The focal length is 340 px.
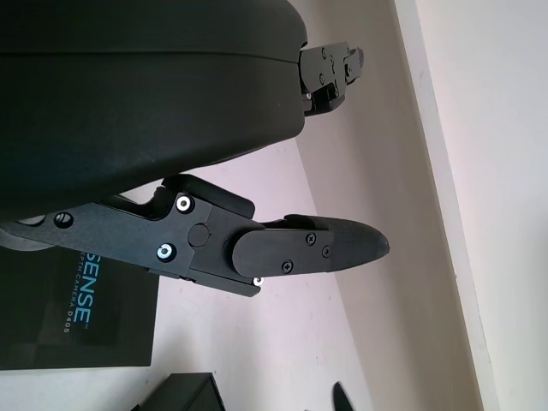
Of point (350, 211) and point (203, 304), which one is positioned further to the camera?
point (350, 211)

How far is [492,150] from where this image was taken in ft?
1.640

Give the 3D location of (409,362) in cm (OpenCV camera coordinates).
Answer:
(26.8, 31.5, 65.5)

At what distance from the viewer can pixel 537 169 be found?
48.3 cm

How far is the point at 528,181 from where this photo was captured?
1.616ft

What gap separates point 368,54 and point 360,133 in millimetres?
122

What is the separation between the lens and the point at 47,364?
0.138 metres

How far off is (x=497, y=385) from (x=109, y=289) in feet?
2.350

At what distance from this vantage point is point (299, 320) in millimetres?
417

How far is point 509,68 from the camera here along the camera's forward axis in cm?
46.3

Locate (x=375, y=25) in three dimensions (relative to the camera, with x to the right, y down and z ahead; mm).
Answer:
(155, -269, 506)

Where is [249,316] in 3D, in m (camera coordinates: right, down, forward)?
(-0.023, 0.111, 0.327)

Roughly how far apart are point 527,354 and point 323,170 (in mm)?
467

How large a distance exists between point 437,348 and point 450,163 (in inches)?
13.87

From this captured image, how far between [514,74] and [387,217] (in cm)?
27.6

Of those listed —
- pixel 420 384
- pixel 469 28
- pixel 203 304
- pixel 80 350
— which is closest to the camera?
pixel 80 350

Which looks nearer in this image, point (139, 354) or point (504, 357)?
point (139, 354)

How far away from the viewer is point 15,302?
0.132m

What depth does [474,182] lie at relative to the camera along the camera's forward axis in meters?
0.522

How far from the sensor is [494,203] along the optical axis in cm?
52.0

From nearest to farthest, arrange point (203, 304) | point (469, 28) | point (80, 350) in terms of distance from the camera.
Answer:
point (80, 350) < point (203, 304) < point (469, 28)

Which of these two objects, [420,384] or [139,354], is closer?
[139,354]
